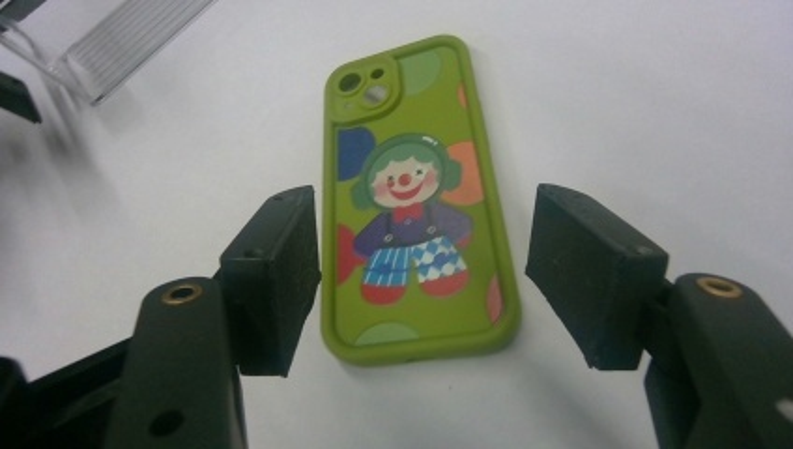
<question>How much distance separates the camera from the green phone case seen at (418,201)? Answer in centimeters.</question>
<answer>It's 17.0 cm away.</answer>
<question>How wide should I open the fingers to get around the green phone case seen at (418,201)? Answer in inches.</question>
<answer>roughly 2.9 in</answer>
